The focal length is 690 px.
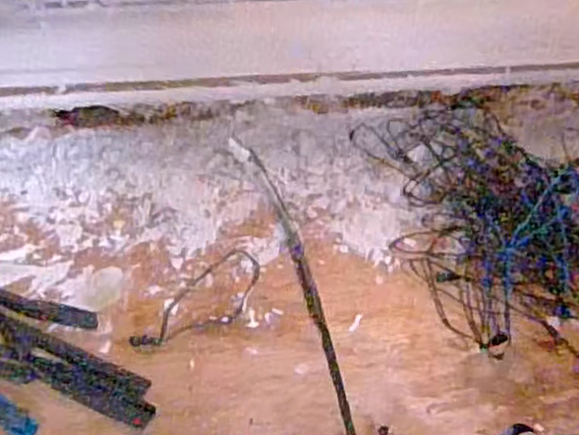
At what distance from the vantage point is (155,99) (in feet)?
1.787

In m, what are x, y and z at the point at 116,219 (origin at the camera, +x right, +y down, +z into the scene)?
(-0.128, 0.002, 0.507)

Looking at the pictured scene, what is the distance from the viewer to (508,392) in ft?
1.447

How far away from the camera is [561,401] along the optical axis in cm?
44.0

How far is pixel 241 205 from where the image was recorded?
1.710 ft

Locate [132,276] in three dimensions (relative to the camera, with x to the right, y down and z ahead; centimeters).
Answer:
(-11.0, 4.1, 47.7)

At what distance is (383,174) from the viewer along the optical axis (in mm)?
548

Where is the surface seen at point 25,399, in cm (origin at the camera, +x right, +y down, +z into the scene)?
(-16.1, 11.1, 41.4)

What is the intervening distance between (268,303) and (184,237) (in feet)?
0.270

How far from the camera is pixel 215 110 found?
572mm

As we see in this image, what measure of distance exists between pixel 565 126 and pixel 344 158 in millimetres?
204

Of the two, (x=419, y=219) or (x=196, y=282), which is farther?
(x=419, y=219)

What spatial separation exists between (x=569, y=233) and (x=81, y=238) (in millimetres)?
359

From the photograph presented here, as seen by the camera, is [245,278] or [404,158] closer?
[245,278]

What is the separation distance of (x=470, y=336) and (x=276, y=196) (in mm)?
178

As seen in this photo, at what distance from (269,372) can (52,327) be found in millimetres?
145

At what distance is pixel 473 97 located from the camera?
1.955 ft

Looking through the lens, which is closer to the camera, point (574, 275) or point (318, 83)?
point (574, 275)

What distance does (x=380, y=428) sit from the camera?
420mm

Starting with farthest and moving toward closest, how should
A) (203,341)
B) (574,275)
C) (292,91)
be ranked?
(292,91)
(574,275)
(203,341)

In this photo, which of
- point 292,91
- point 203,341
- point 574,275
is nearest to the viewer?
point 203,341

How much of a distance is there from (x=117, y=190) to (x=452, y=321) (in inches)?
10.44

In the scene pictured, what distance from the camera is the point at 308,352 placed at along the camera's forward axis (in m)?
0.449
